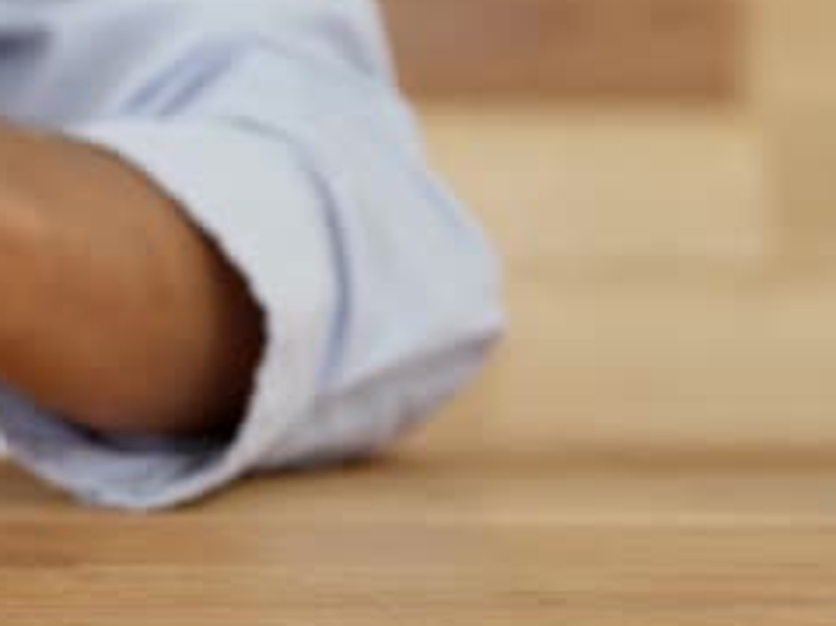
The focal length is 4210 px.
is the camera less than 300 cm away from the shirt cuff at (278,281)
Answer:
Yes.
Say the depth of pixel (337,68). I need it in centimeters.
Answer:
130.9 cm.
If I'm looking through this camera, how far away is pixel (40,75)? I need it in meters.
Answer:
1.383 m.
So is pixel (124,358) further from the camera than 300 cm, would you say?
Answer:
No.
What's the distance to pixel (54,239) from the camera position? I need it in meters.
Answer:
1.157 m.
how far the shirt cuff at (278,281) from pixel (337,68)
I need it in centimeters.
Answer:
12.7 cm.
